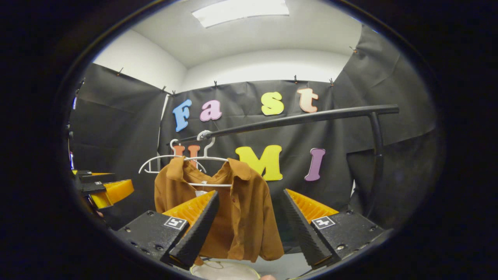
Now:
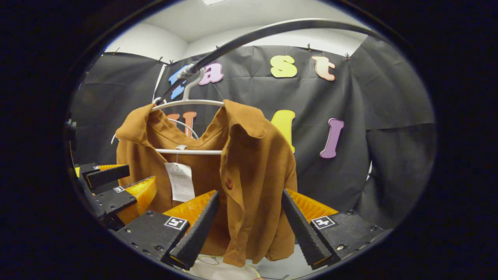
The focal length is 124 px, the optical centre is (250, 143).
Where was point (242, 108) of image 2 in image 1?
[238, 164]
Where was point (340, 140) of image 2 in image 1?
[322, 165]
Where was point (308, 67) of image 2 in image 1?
[294, 101]
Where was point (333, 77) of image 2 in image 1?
[315, 109]
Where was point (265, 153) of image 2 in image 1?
[250, 187]
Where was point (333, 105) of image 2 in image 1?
[315, 135]
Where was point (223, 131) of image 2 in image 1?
[228, 174]
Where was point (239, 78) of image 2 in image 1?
[235, 117]
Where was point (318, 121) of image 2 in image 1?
[302, 152]
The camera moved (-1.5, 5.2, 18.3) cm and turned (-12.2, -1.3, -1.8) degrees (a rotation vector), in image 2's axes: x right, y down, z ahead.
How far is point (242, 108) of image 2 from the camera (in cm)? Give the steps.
In image 1: (238, 164)
Lens distortion: too large to triangulate
Estimated depth ≈ 18.3 cm
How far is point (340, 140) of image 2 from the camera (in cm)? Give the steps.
In image 1: (322, 165)
Lens distortion: too large to triangulate
Estimated depth ≈ 65.8 cm
